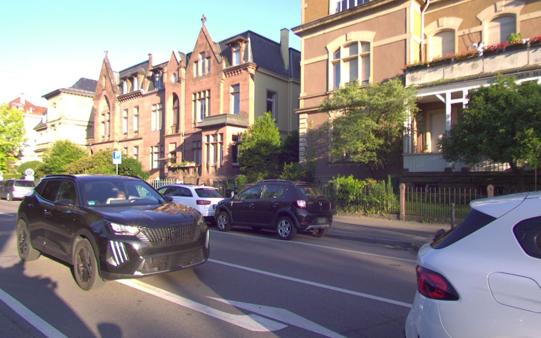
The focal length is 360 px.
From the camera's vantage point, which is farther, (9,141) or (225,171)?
(9,141)

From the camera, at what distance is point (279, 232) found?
995 centimetres

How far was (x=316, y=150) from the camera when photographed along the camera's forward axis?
21.9 metres

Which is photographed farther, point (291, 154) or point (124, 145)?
point (124, 145)

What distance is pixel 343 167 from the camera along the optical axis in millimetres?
20668

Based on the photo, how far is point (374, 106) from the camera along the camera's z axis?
14.7m

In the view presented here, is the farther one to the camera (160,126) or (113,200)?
(160,126)

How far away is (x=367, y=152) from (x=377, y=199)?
15.6 feet

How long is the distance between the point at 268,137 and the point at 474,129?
13177 millimetres

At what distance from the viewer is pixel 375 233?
10.9 m

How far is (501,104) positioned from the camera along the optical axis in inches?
488

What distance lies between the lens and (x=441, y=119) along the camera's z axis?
61.3ft

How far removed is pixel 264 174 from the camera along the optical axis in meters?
23.9

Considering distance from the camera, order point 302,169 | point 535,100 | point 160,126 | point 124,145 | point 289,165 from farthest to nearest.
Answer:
point 124,145 > point 160,126 > point 289,165 > point 302,169 > point 535,100

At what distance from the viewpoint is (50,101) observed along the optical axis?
54.0m

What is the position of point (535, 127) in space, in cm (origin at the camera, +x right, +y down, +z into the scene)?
(796, -121, 1094)

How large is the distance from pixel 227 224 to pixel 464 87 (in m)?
12.1

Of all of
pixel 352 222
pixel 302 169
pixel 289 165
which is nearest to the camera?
pixel 352 222

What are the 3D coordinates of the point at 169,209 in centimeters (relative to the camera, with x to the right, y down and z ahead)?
(-150, 59, 542)

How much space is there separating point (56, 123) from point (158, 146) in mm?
26151

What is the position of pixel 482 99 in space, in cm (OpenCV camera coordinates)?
(729, -231, 1254)

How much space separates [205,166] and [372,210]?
16.1m

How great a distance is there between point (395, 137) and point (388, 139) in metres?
0.83
